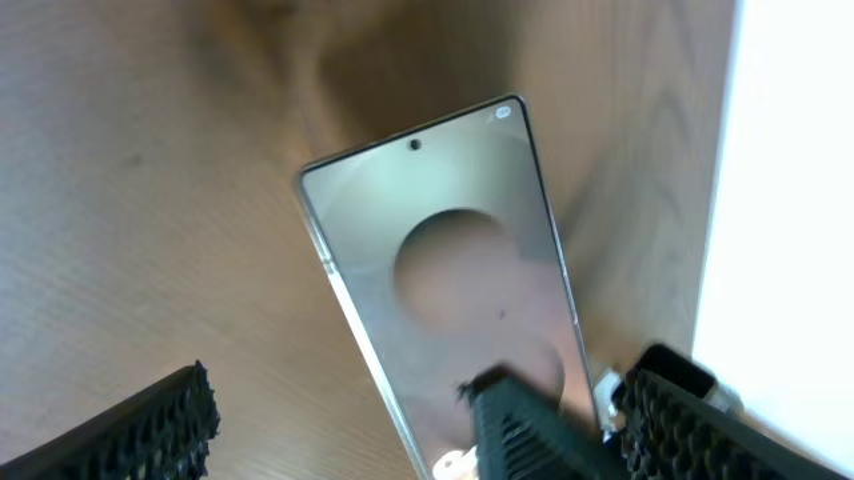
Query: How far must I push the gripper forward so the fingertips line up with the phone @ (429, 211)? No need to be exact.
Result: 2 inches
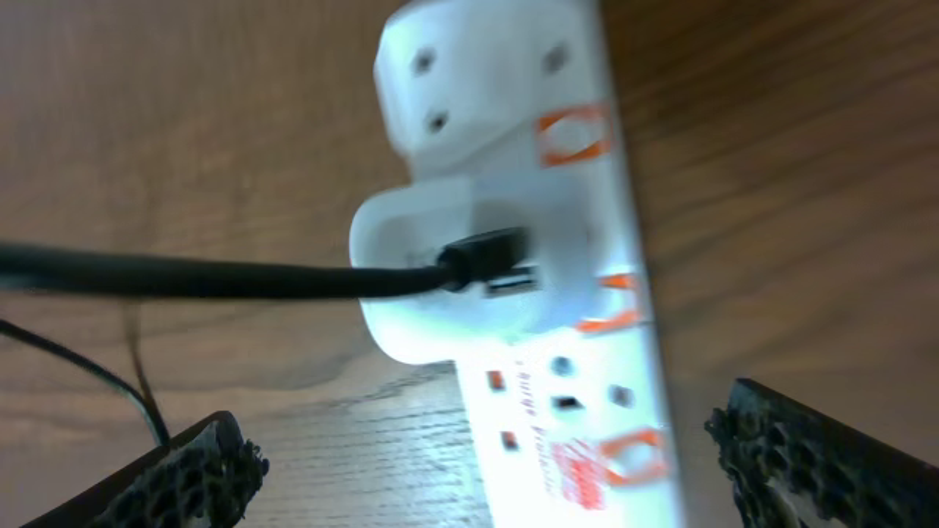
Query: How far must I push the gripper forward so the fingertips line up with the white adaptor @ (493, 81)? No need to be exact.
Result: 3 inches
